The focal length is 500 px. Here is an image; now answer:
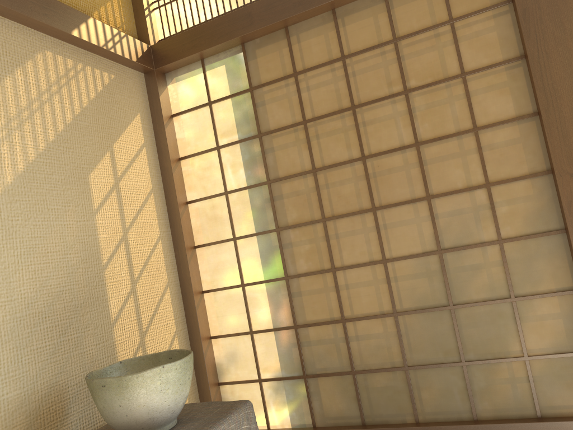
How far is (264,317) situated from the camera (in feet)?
8.45

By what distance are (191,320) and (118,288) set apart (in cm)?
52

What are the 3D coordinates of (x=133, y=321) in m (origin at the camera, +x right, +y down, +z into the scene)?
(-0.71, 0.49, 2.29)

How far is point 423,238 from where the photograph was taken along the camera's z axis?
89.2 inches

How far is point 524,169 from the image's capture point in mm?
2103

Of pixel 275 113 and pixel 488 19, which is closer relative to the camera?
pixel 488 19

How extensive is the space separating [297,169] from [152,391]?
132 centimetres

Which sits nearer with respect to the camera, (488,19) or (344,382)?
(488,19)

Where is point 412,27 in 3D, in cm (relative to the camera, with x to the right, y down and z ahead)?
(58, -86, 228)

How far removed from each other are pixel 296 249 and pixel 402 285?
1.79ft

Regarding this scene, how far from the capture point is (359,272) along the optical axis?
2.38 m

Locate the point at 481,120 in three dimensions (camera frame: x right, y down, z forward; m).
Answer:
(0.85, -0.41, 2.17)

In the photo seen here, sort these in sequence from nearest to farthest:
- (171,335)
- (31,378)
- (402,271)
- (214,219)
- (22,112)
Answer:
1. (31,378)
2. (22,112)
3. (402,271)
4. (171,335)
5. (214,219)

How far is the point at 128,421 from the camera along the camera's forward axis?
155 centimetres

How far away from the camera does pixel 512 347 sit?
2121 millimetres

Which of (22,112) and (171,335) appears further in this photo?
(171,335)

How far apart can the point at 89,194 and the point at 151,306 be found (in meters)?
0.62

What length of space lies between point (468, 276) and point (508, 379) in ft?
1.52

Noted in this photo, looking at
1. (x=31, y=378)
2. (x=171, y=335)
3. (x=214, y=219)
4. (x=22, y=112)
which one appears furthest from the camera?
(x=214, y=219)

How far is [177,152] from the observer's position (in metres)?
2.77

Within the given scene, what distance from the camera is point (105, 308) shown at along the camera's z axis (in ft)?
7.05

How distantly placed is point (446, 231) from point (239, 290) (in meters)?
1.10

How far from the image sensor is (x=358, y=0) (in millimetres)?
2380
